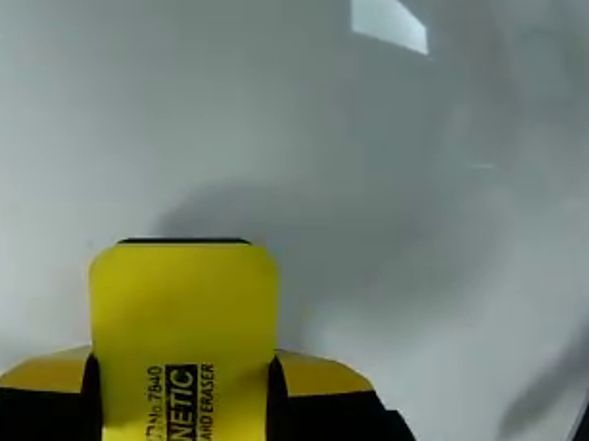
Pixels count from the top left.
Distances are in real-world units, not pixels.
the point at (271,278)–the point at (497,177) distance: 17 cm
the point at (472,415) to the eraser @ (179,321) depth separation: 13 cm
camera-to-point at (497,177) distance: 20 cm
